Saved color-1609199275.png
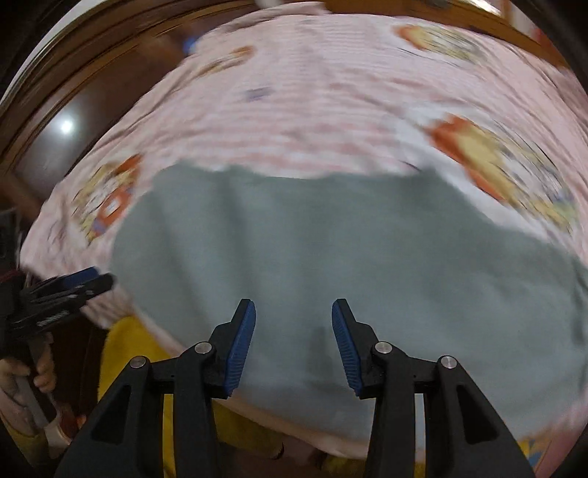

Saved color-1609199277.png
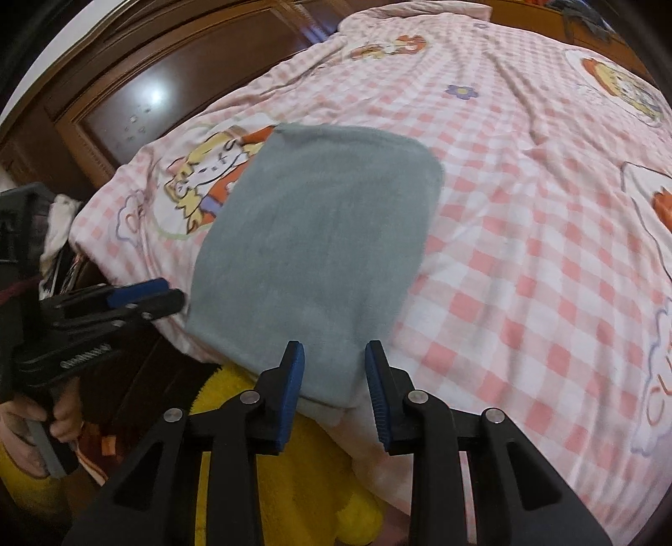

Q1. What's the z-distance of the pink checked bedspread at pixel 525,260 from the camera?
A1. 133 millimeters

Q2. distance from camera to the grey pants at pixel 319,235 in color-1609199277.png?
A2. 153 millimeters

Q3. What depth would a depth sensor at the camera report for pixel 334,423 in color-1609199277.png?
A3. 128 millimeters

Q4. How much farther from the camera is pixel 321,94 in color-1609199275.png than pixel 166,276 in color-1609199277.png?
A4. 60 millimeters

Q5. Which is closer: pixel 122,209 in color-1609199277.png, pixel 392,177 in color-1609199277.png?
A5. Pixel 392,177 in color-1609199277.png

